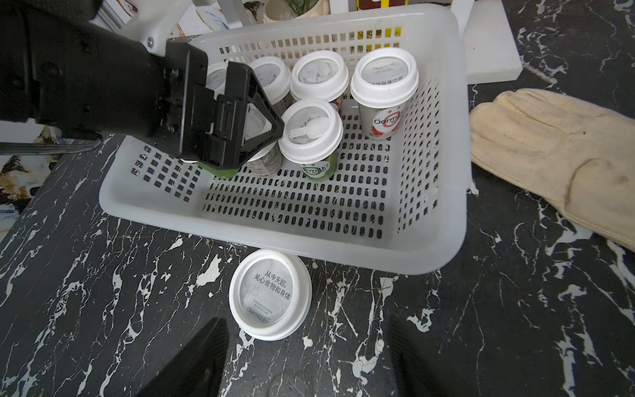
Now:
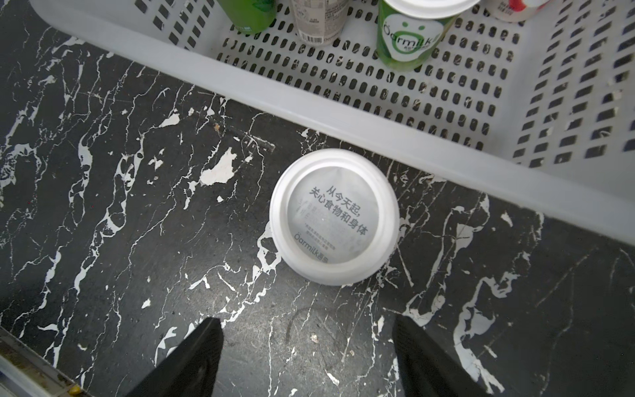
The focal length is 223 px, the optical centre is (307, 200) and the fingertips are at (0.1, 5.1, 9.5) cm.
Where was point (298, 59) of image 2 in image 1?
[257, 187]
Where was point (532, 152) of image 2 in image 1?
[403, 218]
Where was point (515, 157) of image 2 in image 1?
[398, 222]
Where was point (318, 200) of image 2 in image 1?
[260, 281]
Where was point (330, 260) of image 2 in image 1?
[269, 321]
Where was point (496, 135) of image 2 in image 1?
[389, 209]
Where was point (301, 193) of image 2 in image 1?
[249, 279]
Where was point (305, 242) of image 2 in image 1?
[253, 312]
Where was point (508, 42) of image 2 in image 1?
[383, 150]
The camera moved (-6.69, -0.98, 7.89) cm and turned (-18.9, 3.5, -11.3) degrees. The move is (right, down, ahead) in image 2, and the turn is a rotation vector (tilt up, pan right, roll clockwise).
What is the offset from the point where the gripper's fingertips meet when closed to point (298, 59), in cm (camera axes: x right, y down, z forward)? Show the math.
Match in image 1: (257, 187)
Lens distortion: small
Corrected for the turn = (257, 187) rotated by (18.9, -3.5, 11.3) degrees = (249, 96)
Parallax in x = 249 − 298 = -49 px
Pixels from centre = 249 − 307 = -58 px
Depth = (focal length × move right − pixels from centre × move ahead) / parallax = (223 × (-6.69) − (-58) × 7.89) / (-49) = (-1491.87 − (-457.62)) / (-49) = -1034.25 / (-49) = 21.1 cm
Right of the camera ≈ -0.8 cm
Down from the camera ≈ -12.5 cm
Offset = (right, down, depth) − fingertips = (-0.8, -12.5, 21.1) − (0.1, 5.1, 9.5) = (-0.9, -17.6, 11.6) cm
Would the fingertips close on that exact spot? no
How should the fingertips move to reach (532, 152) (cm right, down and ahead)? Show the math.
Match in image 1: (403, 218)
Lens distortion: small
Corrected for the turn = (403, 218) rotated by (18.9, -3.5, 11.3) degrees = (390, 162)
Parallax in x = 390 − 532 = -142 px
Pixels from centre = 390 − 307 = 83 px
Depth = (focal length × move right − pixels from centre × move ahead) / parallax = (223 × (-6.69) − 83 × 7.89) / (-142) = (-1491.87 − 654.87) / (-142) = -2146.74 / (-142) = 15.1 cm
Right of the camera ≈ 15.3 cm
Down from the camera ≈ -3.1 cm
Offset = (right, down, depth) − fingertips = (15.3, -3.1, 15.1) − (0.1, 5.1, 9.5) = (15.2, -8.2, 5.6) cm
Would the fingertips close on that exact spot? no
